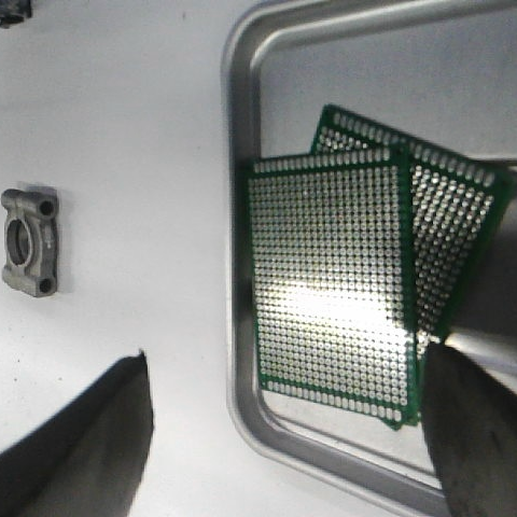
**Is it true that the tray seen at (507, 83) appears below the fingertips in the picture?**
No.

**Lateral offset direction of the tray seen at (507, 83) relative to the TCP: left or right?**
Right.

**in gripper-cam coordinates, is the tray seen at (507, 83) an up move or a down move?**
Up.

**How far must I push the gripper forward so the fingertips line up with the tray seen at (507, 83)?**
0.038 m.

